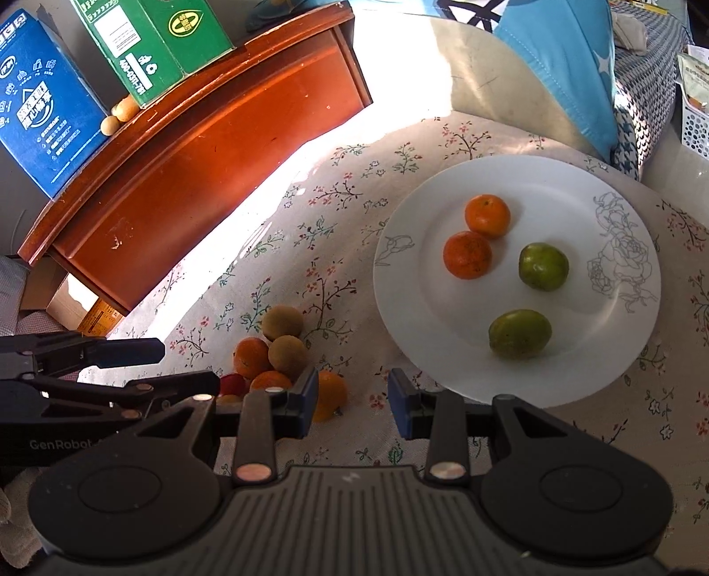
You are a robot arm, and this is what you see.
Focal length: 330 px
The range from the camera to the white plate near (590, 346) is 15cm.
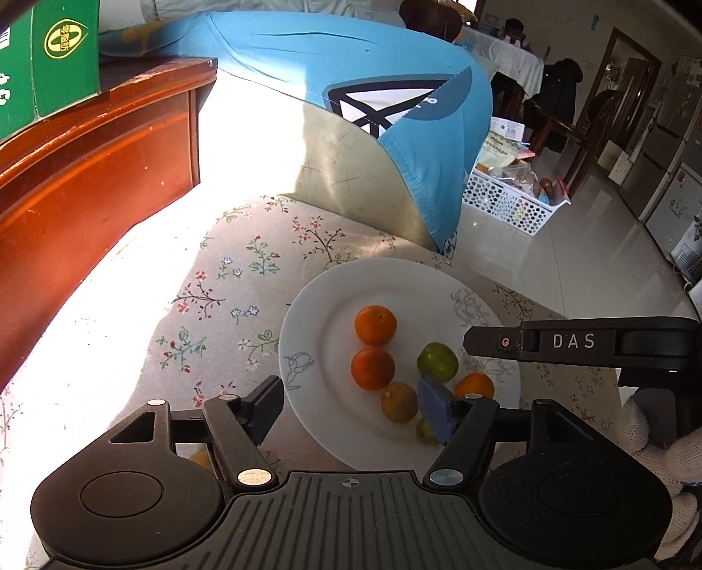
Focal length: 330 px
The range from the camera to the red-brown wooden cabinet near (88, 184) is 21cm.
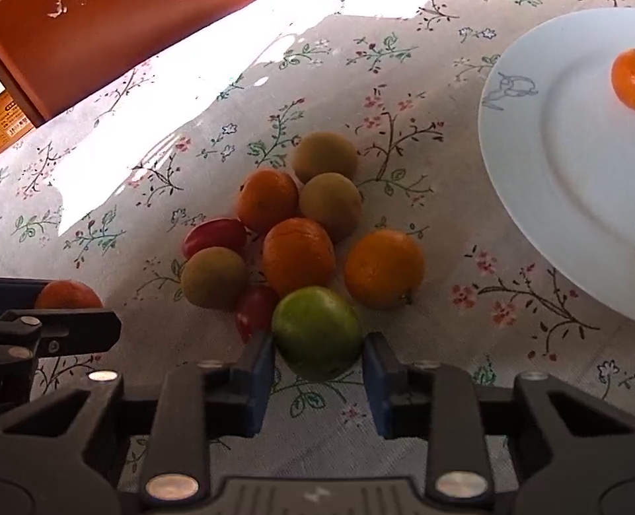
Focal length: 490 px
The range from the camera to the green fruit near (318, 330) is 14cm.
